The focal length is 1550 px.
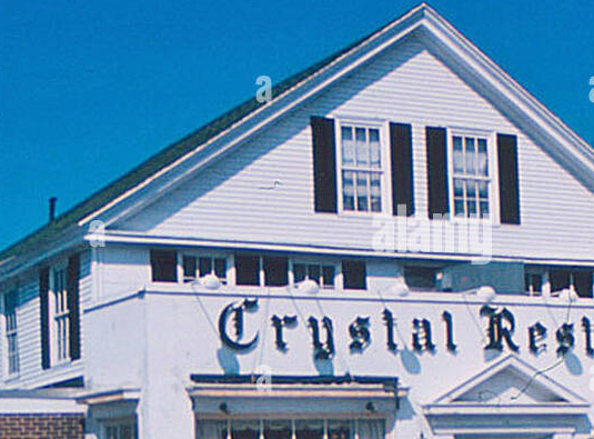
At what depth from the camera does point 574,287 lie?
26316 mm

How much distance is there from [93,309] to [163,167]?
10.5 feet

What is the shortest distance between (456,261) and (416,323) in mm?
3899

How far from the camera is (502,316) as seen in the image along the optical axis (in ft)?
72.7

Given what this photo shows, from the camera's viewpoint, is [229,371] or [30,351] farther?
[30,351]

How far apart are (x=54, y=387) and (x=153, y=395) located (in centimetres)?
330

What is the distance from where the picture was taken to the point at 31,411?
20667 mm

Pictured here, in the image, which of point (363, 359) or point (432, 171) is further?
point (432, 171)

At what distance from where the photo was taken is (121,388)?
2040 centimetres

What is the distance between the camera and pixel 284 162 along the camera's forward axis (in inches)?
958

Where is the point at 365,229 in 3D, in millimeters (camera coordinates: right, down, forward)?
(1095, 158, 24639)

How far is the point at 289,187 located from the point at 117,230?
2.98 m

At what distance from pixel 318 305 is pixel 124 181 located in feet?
23.9

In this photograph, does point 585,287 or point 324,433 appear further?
point 585,287

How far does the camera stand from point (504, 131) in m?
25.7

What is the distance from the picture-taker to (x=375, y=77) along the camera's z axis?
25.2m

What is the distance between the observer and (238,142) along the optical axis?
949 inches

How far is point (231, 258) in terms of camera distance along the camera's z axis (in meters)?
23.9

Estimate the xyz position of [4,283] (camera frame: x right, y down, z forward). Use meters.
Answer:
(-4.69, 1.05, 25.44)

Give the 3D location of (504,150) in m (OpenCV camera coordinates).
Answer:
(3.45, -1.15, 25.65)

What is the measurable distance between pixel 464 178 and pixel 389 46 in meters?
2.47
